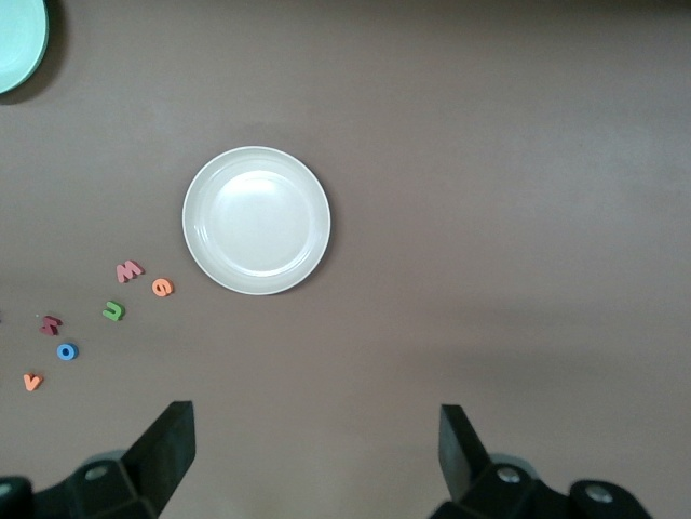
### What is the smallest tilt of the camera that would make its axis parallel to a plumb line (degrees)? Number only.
8

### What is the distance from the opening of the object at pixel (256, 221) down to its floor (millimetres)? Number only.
18

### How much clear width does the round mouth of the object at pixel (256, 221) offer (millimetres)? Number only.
186

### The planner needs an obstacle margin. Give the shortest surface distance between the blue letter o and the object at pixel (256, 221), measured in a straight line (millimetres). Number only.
232

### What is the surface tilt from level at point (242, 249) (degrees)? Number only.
0

